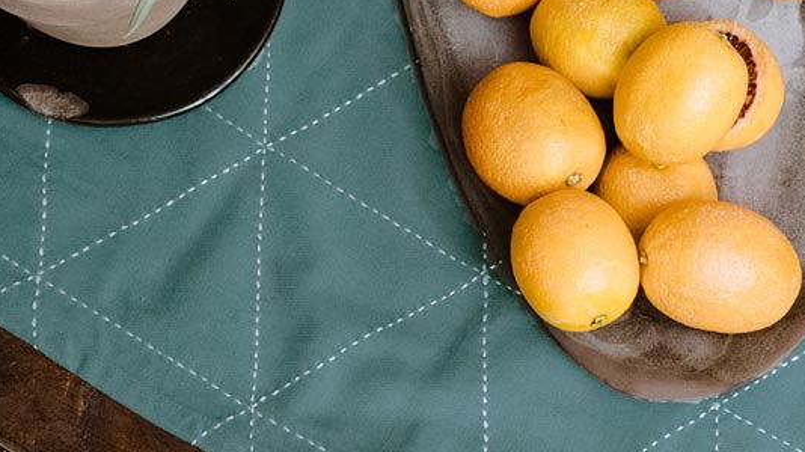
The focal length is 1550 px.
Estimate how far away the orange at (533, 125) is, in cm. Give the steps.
Opposite edges: (461, 133), (604, 133)
True size ≈ 7.9 cm
Size in the image = 604 - 461 = 143 px
Distance = focal length × true size / size in the image = 1550 × 7.9 / 143 = 85.6 cm
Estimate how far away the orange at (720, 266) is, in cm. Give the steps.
Opposite edges: (640, 268), (801, 268)
True size ≈ 8.6 cm
Size in the image = 801 - 640 = 161 px
Distance = focal length × true size / size in the image = 1550 × 8.6 / 161 = 82.8 cm
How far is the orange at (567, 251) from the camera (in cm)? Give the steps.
Opposite edges: (574, 187), (574, 333)
True size ≈ 7.7 cm
Size in the image = 333 - 187 = 146 px
Distance = focal length × true size / size in the image = 1550 × 7.7 / 146 = 81.7 cm
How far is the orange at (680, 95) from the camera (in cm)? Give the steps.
Opposite edges: (680, 23), (680, 164)
True size ≈ 7.6 cm
Size in the image = 164 - 23 = 141 px
Distance = focal length × true size / size in the image = 1550 × 7.6 / 141 = 83.5 cm
